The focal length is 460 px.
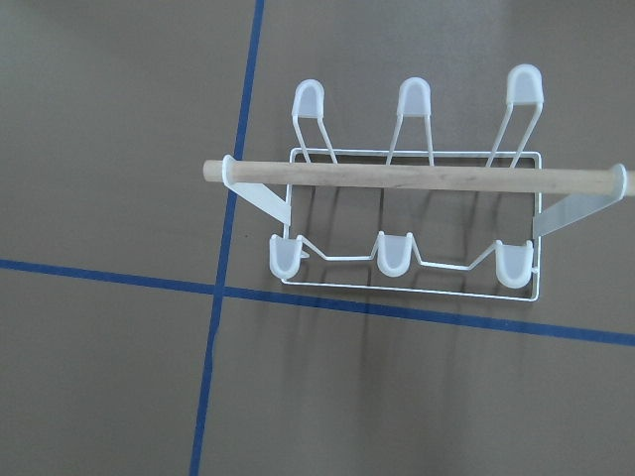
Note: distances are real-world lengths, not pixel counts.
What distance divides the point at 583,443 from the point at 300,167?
0.336m

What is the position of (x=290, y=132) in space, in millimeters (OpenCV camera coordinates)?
(-29, -105, 460)

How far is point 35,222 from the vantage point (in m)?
0.503

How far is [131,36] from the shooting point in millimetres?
506

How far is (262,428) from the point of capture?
0.432 m

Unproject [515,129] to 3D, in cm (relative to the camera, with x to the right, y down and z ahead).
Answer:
(18.1, -9.8, 42.1)

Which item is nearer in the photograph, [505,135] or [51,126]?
[505,135]

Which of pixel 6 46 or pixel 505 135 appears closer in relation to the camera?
pixel 505 135

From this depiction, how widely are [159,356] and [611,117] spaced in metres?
0.480

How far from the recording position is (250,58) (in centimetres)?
47.7

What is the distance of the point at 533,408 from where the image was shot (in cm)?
39.2

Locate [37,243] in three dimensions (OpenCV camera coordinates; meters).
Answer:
(-0.307, 0.008, 0.499)

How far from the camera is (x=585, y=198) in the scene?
285 millimetres

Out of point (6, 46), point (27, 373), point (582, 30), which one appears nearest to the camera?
point (582, 30)

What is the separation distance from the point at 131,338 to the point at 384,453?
0.271 meters

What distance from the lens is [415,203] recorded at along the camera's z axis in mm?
428

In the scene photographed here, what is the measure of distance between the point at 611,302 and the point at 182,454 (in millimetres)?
415

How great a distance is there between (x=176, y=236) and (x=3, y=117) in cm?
26.3

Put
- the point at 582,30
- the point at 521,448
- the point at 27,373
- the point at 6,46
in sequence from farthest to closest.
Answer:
the point at 6,46, the point at 27,373, the point at 582,30, the point at 521,448

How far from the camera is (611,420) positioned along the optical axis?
38.0cm

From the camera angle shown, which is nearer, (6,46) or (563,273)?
(563,273)

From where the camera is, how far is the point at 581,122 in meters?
0.411

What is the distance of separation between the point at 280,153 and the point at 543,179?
0.271 meters
